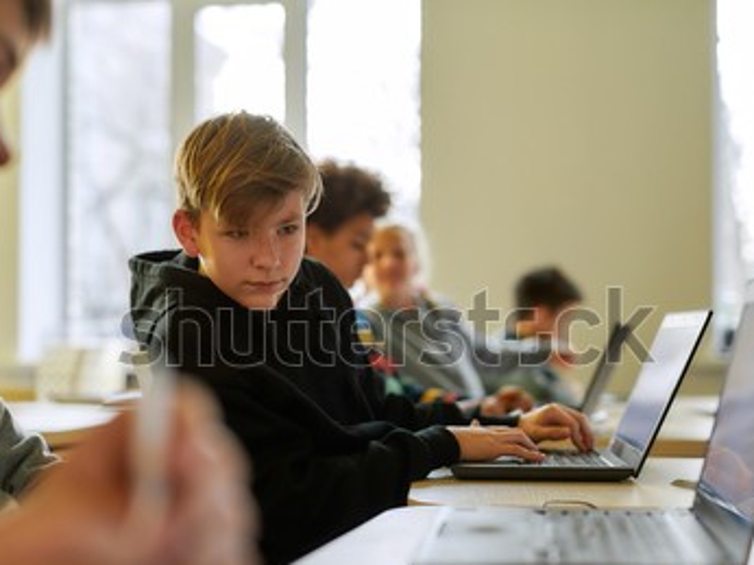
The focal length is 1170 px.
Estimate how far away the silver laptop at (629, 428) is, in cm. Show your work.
Opposite edges: (465, 479), (706, 309)
Actual size ≈ 39.0 cm
Apparent size = sqrt((706 - 465)^2 + (479 - 309)^2) = 295 px
Distance = focal length * actual size / apparent size = 1170 * 39.0 / 295 = 154.7 cm
